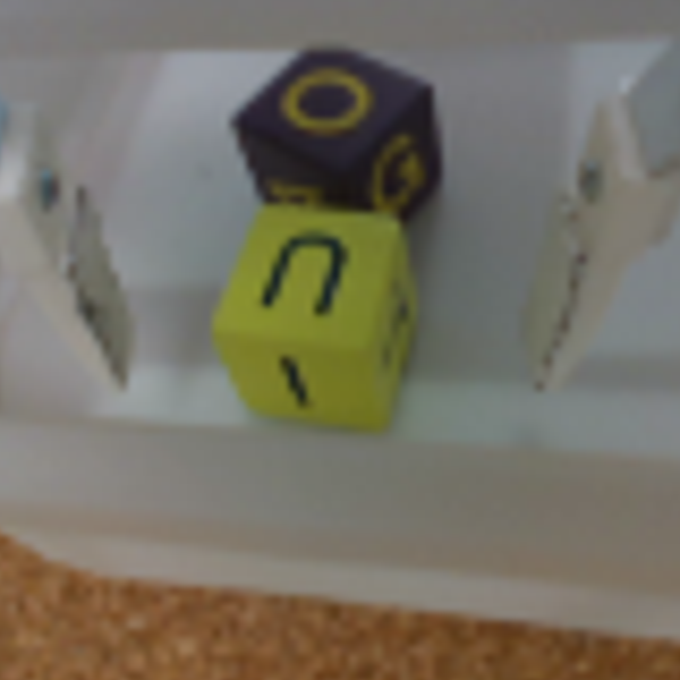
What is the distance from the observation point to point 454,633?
0.170 meters

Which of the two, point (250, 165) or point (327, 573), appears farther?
point (250, 165)

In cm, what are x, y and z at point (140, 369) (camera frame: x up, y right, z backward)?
(-0.7, -4.6, -20.7)

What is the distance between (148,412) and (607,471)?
12.5cm

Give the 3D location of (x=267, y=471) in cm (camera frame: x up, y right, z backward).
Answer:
(-1.5, -0.8, -10.3)

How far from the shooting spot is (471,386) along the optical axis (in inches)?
7.60

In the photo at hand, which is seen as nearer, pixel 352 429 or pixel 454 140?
pixel 352 429

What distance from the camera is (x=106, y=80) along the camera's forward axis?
0.250 m

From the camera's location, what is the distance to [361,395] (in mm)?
178

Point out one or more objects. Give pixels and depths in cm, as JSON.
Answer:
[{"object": "yellow block", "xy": [318, 327], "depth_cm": 16.8}, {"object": "dark block", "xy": [335, 131], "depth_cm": 19.9}]

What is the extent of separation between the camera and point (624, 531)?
0.096 meters

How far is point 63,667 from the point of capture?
0.178 m

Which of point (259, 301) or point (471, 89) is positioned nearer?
point (259, 301)

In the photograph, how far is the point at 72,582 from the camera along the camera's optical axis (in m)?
0.190

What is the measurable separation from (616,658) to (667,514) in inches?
3.11

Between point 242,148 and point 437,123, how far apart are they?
0.156 ft

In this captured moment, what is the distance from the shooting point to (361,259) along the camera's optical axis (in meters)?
0.176

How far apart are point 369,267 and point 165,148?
0.328 ft
